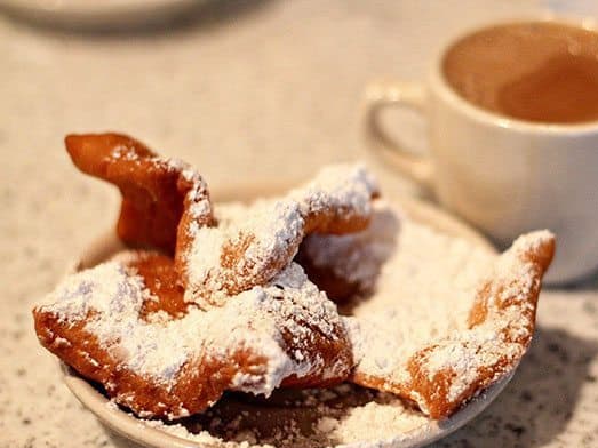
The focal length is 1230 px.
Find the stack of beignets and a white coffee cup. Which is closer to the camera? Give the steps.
Stack of beignets: at (266, 298), depth ≈ 38.2 cm
White coffee cup: at (528, 162), depth ≈ 46.3 cm
Compare the depths: 38.2 < 46.3
Answer: stack of beignets
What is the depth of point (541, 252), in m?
0.427
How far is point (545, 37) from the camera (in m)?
0.535
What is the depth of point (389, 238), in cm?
46.3
